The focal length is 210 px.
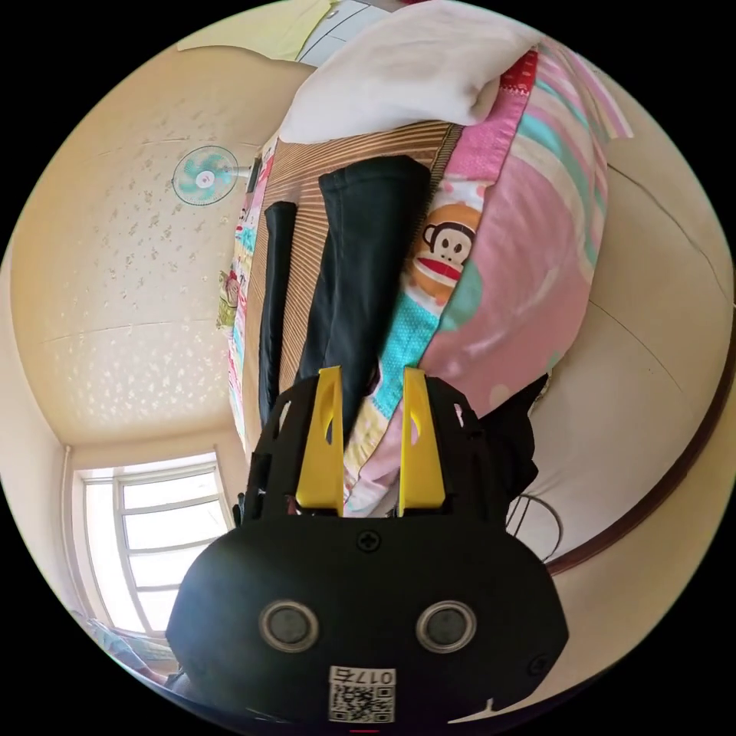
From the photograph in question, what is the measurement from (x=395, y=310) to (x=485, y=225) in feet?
0.310

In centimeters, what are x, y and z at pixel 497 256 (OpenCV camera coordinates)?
(8.6, -7.7, 11.2)

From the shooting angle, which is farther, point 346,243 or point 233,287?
point 233,287

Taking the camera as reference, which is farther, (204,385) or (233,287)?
(204,385)

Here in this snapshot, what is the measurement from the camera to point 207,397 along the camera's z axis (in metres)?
1.776

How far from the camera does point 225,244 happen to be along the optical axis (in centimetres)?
112.4

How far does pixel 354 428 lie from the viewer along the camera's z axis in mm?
252

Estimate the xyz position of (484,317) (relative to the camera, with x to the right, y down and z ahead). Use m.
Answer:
(0.085, -0.041, 0.136)

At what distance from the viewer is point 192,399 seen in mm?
1682

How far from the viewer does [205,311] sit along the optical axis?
1326 millimetres

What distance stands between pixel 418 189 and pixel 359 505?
1.242ft

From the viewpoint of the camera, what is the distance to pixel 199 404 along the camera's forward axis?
1.762m

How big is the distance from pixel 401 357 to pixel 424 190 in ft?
0.444

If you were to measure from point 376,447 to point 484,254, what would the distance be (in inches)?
8.21

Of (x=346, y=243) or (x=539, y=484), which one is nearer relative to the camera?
(x=346, y=243)

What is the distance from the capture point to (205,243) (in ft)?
3.389

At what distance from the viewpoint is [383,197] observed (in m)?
0.120

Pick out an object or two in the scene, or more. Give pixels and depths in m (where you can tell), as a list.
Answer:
- window (149, 528)
- bed (491, 254): 0.112 m
- leg (359, 267): 0.162 m
